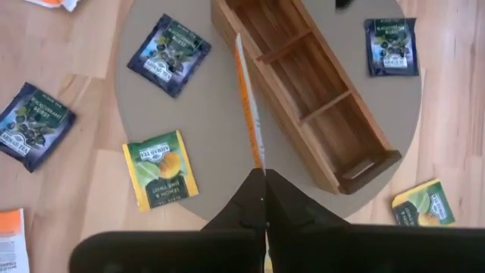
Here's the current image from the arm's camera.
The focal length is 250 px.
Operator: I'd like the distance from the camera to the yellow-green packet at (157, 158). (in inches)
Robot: 10.7 inches.
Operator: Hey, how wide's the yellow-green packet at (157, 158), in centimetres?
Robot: 6.6 centimetres.
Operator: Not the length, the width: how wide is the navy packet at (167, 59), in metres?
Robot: 0.065 metres.
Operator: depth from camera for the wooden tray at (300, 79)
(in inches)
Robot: 11.5 inches.
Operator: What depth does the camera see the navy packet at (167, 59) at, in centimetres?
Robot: 27.8 centimetres.
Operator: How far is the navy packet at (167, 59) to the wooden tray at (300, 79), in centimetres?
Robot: 15.6 centimetres.
